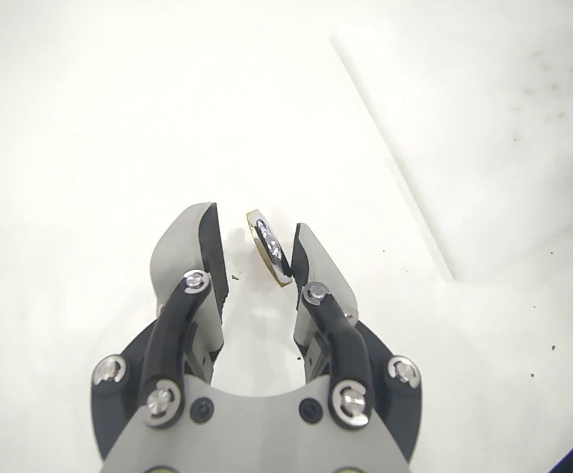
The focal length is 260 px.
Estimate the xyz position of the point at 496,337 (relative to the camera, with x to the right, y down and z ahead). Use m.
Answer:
(0.148, 0.071, 0.189)

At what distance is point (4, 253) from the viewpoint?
15.3 cm

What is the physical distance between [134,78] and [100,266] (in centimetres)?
13.5

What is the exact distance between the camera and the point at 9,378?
5.87 inches

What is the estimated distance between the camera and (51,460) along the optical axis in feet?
0.492

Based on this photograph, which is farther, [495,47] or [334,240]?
[495,47]

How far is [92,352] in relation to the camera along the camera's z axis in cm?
15.7

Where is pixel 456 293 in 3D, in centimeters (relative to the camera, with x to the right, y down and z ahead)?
(11.7, 3.9, 18.7)

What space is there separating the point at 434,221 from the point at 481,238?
0.037 m

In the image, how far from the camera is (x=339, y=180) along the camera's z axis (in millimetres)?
182

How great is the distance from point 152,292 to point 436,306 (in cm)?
19.3

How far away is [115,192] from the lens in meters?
0.164

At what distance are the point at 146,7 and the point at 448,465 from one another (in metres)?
0.401

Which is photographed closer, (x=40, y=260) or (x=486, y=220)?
(x=40, y=260)

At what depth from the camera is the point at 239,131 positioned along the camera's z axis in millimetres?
176

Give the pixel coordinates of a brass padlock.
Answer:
(266, 255)

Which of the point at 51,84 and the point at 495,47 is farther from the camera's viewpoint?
the point at 495,47

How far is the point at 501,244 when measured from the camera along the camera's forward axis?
0.192 m
